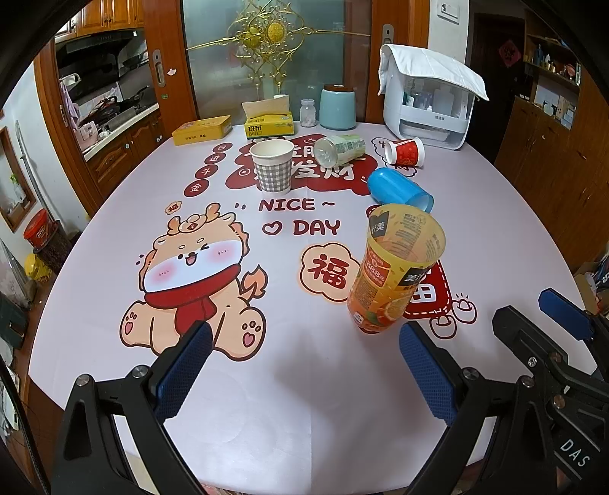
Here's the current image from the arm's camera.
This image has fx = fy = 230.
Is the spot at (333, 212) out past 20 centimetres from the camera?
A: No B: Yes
B: Yes
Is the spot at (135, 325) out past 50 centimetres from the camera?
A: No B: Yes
A: No
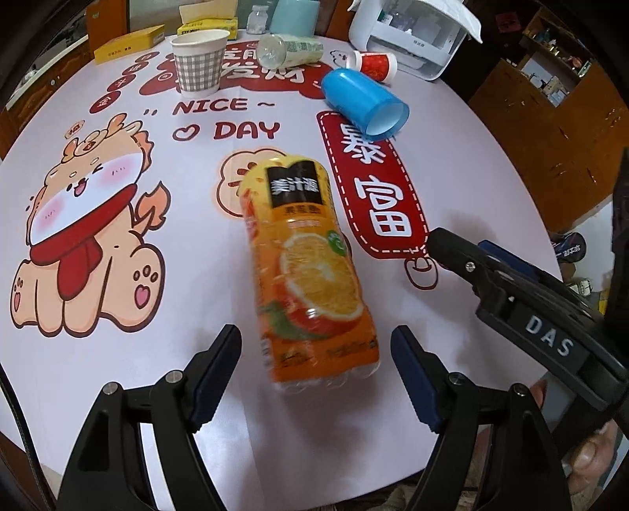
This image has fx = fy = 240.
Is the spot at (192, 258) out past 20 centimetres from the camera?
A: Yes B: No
B: No
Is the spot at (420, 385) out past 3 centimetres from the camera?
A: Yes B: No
A: Yes
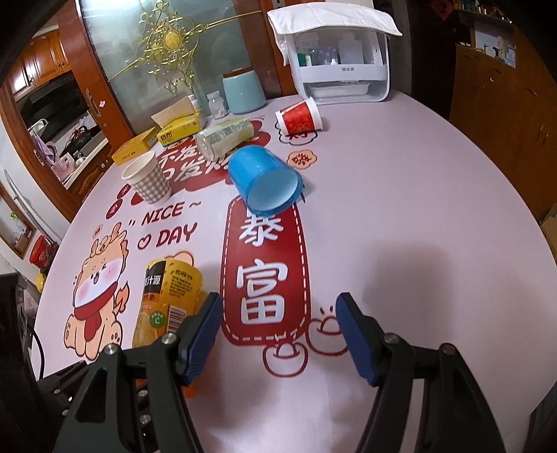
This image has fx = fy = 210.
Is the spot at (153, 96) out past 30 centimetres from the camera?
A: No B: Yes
B: Yes
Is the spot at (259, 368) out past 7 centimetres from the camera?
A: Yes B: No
A: Yes
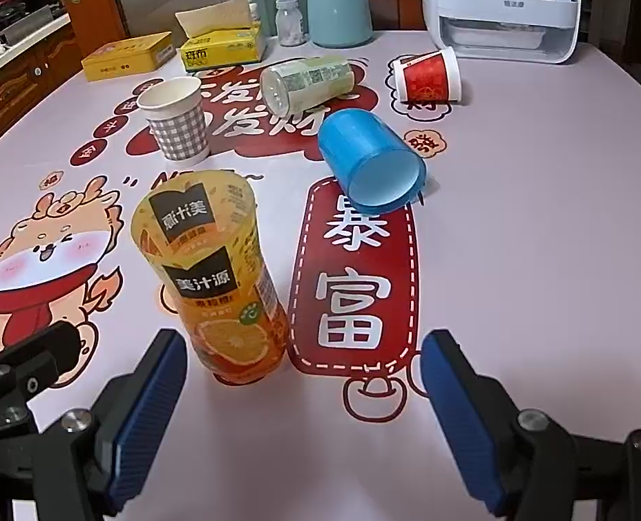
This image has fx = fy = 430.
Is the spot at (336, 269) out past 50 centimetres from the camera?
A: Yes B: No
B: No
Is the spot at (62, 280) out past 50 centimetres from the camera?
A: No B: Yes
A: No
